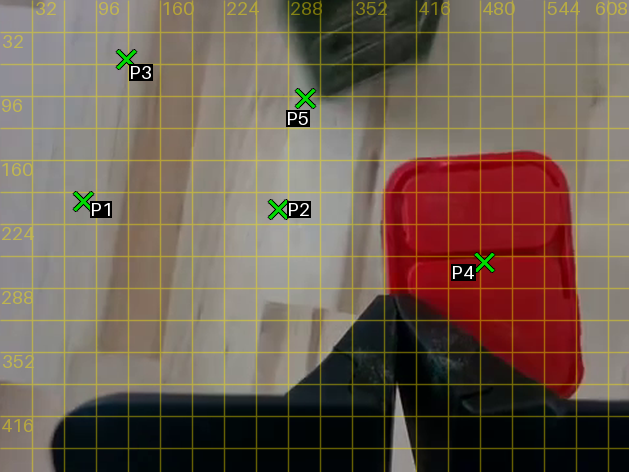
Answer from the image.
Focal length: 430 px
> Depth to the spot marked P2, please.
19.5 cm.
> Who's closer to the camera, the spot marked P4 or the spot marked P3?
The spot marked P4.
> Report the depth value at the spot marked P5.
19.7 cm.
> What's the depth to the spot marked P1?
20.9 cm.
